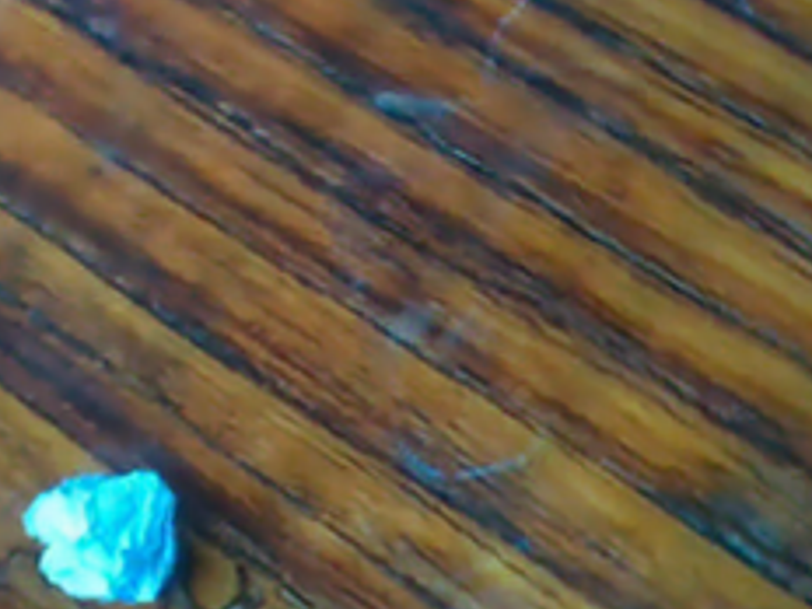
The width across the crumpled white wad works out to 3.4 cm.
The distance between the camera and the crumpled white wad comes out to 34.0 cm.
